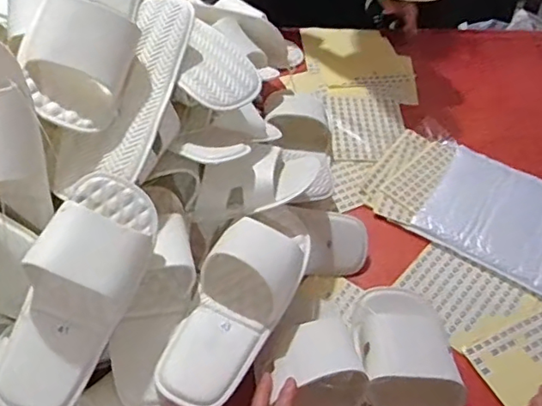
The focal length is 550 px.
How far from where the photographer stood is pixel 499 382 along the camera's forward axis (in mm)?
643

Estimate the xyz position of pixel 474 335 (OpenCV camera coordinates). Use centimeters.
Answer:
(25.6, 16.6, 68.7)

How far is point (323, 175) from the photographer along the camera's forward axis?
0.77 metres

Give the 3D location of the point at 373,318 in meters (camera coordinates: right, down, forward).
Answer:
(0.122, 0.138, 0.653)

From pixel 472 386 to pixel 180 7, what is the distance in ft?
1.84

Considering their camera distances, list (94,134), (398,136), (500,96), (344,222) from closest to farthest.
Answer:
(94,134), (344,222), (398,136), (500,96)

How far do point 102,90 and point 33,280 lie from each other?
211 mm

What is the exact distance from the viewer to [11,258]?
1.860 feet

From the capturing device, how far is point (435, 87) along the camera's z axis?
3.335 ft

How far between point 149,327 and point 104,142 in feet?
0.67

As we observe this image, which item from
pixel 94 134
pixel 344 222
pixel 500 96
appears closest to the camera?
pixel 94 134

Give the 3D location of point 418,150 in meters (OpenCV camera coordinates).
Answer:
(0.241, -0.086, 0.895)

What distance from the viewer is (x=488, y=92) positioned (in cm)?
103.0

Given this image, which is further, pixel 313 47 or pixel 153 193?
pixel 313 47

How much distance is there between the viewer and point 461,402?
24.71 inches

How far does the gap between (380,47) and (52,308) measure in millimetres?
817

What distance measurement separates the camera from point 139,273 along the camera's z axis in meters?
0.54

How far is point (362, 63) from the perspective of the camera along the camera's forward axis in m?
1.06

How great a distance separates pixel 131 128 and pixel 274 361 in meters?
0.30

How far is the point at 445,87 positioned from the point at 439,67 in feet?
0.19

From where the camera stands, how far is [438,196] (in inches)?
32.36

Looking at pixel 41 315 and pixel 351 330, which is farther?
pixel 351 330

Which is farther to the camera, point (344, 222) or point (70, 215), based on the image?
point (344, 222)
